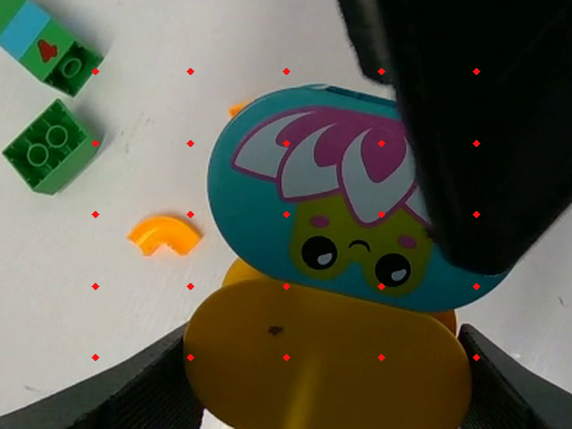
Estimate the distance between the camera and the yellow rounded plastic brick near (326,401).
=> Close to 12.2 cm.
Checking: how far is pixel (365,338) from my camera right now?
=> About 11.7 cm from the camera.
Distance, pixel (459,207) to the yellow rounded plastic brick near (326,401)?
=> About 6.1 cm apart.
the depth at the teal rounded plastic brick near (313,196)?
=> 11.2 cm from the camera.
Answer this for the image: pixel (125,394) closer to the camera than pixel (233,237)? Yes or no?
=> Yes
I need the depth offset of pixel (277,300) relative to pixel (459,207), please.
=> That's about 3.7 cm.
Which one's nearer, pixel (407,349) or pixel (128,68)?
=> That's pixel (407,349).
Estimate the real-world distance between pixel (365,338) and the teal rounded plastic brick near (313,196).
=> ~3.2 cm
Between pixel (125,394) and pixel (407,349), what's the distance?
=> My estimate is 5.5 cm.
